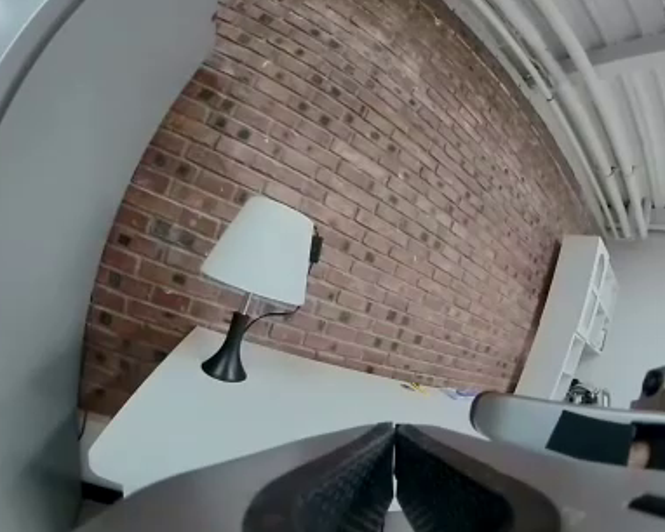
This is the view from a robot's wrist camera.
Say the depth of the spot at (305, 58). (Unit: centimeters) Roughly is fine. The spot at (305, 58) sits about 85 cm away.
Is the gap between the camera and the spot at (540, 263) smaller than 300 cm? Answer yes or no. Yes.
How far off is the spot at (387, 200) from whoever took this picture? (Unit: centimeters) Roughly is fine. About 100 cm from the camera.
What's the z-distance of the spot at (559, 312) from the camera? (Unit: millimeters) It's roughly 1298 mm from the lens.
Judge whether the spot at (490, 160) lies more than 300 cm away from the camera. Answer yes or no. No.
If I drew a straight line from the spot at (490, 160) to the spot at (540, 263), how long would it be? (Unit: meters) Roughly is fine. Roughly 0.84 m.
